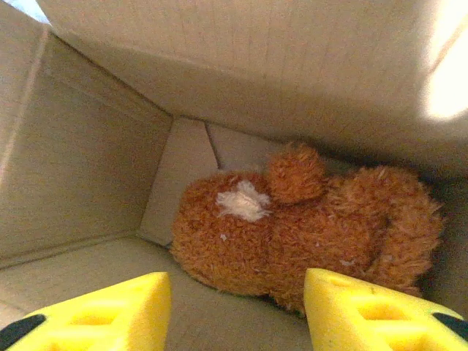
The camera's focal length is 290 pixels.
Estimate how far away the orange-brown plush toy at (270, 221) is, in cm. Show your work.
True size: about 15.6 cm
Endpoints: (182, 199), (430, 262)
Apparent size = sqrt((430 - 182)^2 + (262 - 199)^2) = 256 px
Distance = focal length * true size / apparent size = 290 * 15.6 / 256 = 17.7 cm
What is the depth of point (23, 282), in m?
0.149
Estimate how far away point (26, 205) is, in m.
0.154
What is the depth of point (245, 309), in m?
0.195
